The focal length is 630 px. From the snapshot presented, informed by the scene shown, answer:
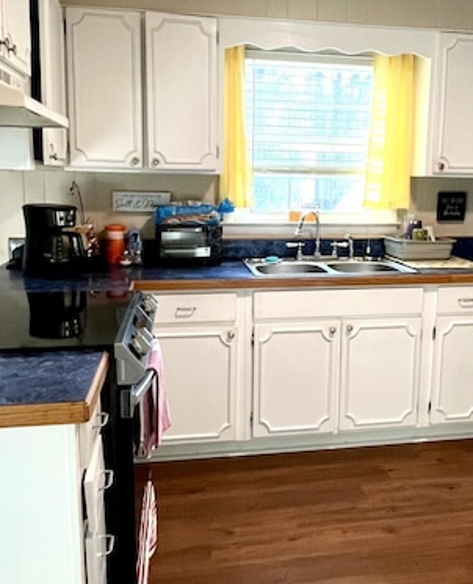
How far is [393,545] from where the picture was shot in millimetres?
2298

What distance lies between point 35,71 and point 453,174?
216 cm

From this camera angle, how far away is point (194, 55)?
10.4 feet

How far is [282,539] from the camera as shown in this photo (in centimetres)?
236

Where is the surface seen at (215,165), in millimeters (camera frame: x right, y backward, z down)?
(-97, -3233, -635)

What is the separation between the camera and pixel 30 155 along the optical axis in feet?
7.62

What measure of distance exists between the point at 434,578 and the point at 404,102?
2514 millimetres

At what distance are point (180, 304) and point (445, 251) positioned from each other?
1.57m

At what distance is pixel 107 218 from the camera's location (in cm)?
344

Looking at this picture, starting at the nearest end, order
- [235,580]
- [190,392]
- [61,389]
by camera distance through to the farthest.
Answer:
[61,389]
[235,580]
[190,392]

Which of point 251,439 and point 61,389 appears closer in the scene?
point 61,389

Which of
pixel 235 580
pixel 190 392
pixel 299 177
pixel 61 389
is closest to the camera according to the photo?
pixel 61 389

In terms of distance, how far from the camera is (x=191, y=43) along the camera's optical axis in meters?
3.17

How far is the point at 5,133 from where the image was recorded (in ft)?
7.57

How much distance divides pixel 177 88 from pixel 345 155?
3.42ft

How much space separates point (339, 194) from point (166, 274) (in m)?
1.25

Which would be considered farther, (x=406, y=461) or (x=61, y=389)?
(x=406, y=461)

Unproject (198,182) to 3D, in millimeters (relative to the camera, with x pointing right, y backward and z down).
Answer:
(-198, -3481, -589)

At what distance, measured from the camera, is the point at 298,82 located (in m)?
3.55

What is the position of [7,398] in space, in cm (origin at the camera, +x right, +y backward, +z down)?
(-47, -133, 22)

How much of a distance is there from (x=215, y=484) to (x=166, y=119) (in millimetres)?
1764

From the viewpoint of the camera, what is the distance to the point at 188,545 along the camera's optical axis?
2.33 m
